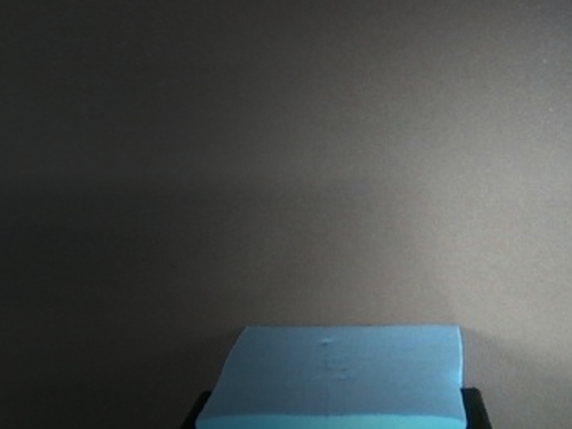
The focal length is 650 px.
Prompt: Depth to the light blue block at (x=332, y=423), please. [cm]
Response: 12.8 centimeters

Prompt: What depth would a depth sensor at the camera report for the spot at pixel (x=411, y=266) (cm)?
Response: 18.0 centimeters

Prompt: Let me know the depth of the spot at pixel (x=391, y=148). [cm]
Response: 17.7 centimeters

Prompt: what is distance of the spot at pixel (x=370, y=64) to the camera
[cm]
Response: 17.5 centimeters

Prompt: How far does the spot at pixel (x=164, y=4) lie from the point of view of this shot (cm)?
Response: 18.3 centimeters

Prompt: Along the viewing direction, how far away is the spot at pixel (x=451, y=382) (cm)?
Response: 14.1 centimeters

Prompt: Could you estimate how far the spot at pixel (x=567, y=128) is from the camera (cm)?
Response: 16.8 centimeters

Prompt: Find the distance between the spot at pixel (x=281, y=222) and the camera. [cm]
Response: 18.6 centimeters

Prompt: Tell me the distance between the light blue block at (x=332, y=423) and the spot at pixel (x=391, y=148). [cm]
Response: 7.9 centimeters

